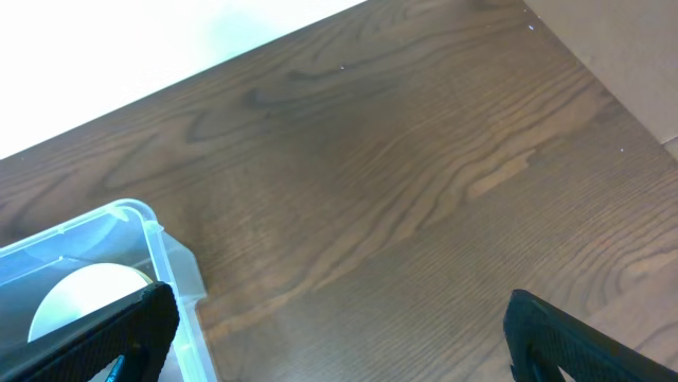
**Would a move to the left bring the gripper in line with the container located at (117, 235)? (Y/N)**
Y

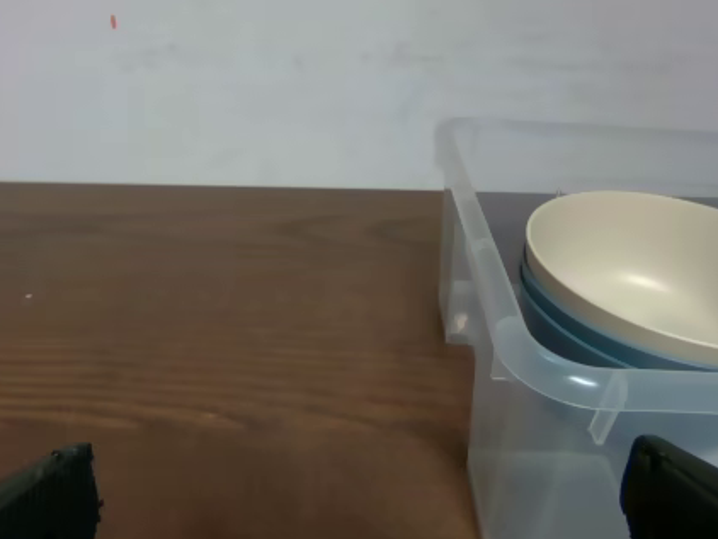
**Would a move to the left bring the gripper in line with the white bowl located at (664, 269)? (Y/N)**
N

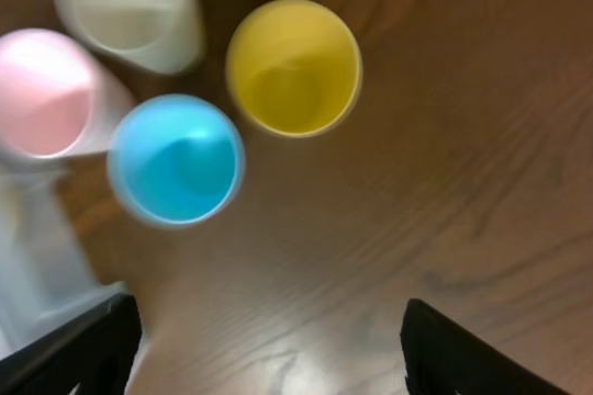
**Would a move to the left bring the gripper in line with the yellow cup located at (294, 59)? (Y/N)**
N

